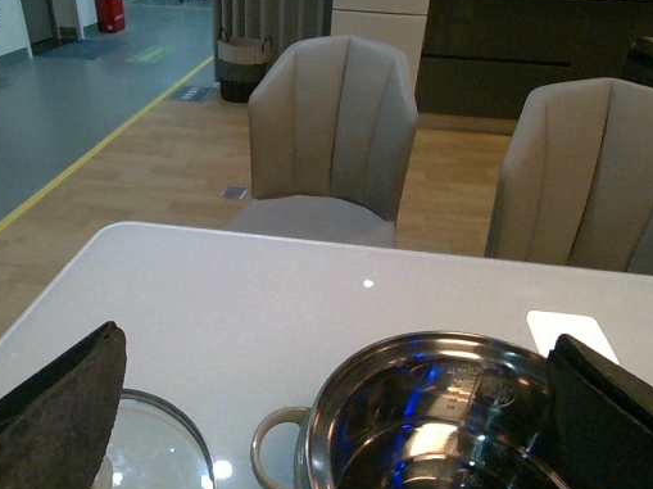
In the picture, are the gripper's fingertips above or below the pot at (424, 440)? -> In the picture, the gripper's fingertips are above the pot at (424, 440).
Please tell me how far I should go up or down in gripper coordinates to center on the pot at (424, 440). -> Move the gripper 29 centimeters down.
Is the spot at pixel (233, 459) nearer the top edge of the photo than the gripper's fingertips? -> No.
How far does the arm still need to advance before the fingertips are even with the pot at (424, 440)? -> 20 centimeters from the fingertips.
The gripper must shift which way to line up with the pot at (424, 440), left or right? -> Right, I think.
